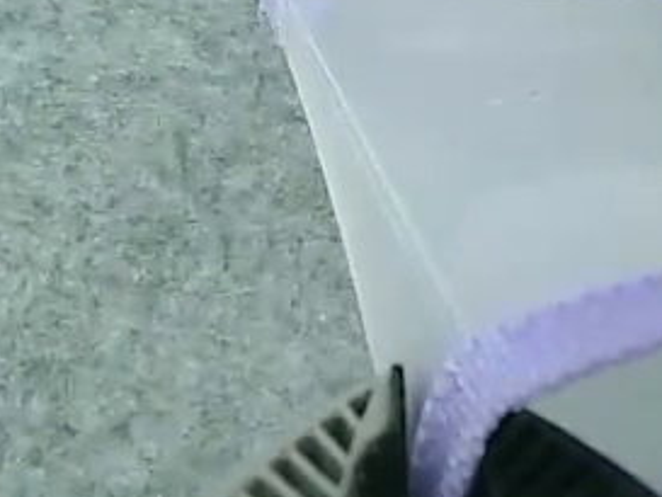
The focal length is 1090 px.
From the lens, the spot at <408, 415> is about 129 millimetres away.
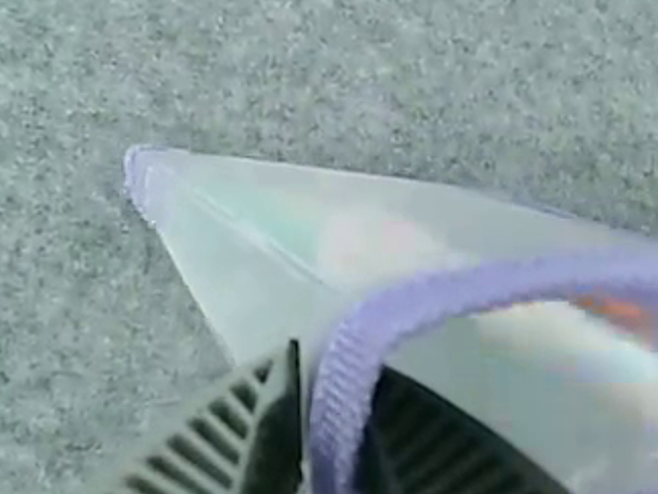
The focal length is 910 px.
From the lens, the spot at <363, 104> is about 335 millimetres away.
